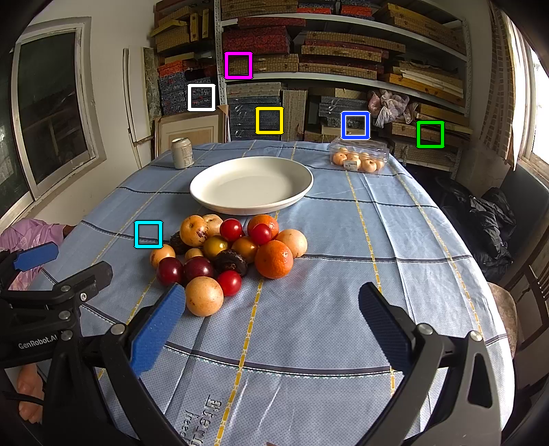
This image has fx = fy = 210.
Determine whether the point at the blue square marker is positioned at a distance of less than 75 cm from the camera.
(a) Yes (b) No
b
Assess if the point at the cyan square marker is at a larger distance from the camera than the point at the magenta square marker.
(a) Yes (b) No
b
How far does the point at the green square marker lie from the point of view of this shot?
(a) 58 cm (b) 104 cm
b
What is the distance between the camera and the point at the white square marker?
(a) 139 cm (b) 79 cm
a
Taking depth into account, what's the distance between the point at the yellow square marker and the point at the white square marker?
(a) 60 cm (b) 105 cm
a
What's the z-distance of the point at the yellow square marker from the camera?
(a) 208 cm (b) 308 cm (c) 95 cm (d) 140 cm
d
